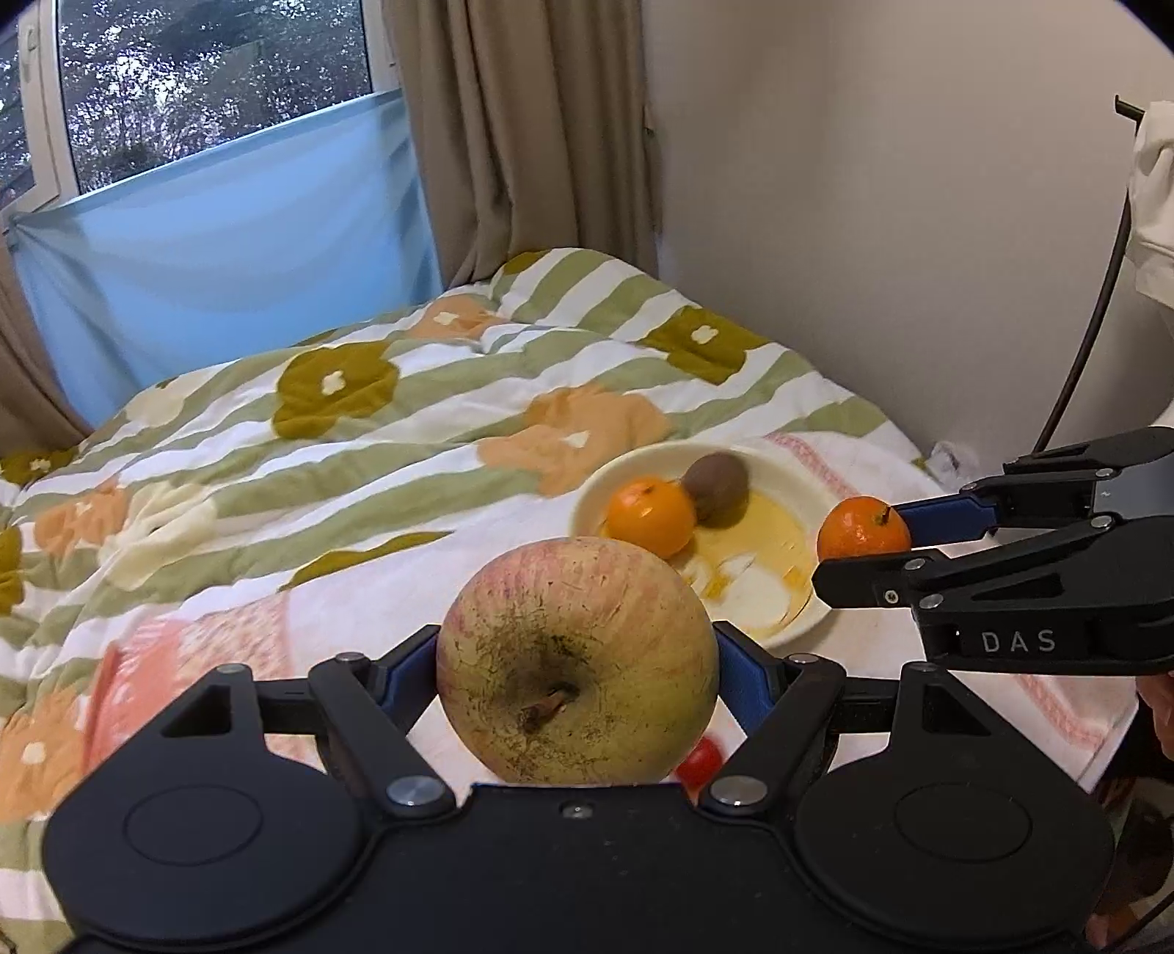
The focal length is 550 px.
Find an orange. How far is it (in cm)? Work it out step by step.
Position in the image: (650, 514)
Endpoints: (612, 497), (693, 530)
Apparent size = √((693 − 612)² + (530 − 497)²) = 87 px
Real size ≈ 5.9 cm
Distance = focal length × real size ÷ apparent size = 550 × 5.9 ÷ 87 = 37.3 cm
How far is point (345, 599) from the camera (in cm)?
38.1
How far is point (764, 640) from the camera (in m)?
0.297
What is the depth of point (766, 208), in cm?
103.8
